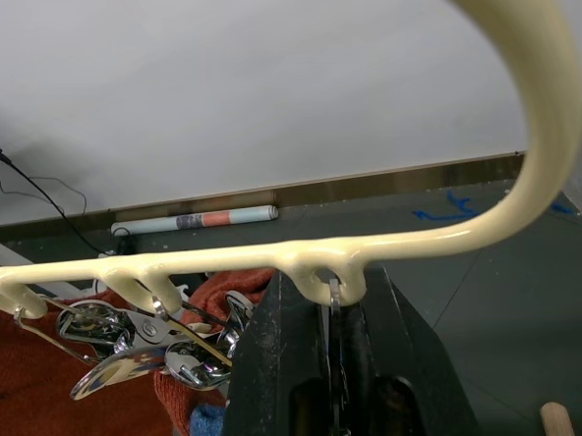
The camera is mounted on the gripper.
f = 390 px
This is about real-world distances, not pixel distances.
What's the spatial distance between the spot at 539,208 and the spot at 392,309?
3.1 centimeters
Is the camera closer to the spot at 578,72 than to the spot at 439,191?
yes
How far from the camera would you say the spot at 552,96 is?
5.7 centimeters
